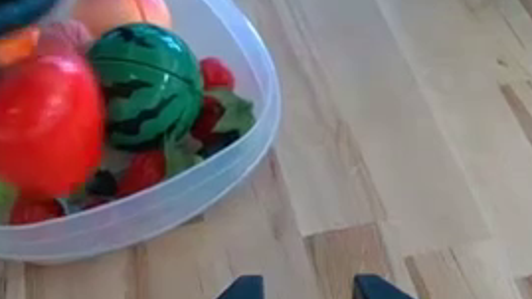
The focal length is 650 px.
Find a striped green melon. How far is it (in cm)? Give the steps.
Pixel: (145, 62)
Opposite edges: (135, 24), (162, 142)
Apparent size = sqrt((162 - 135)^2 + (142 - 24)^2) = 121 px
Actual size ≈ 5.4 cm
Distance = focal length * actual size / apparent size = 650 * 5.4 / 121 = 29.0 cm
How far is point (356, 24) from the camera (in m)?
0.397
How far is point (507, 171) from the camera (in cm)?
33.6
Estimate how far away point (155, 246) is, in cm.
31.0
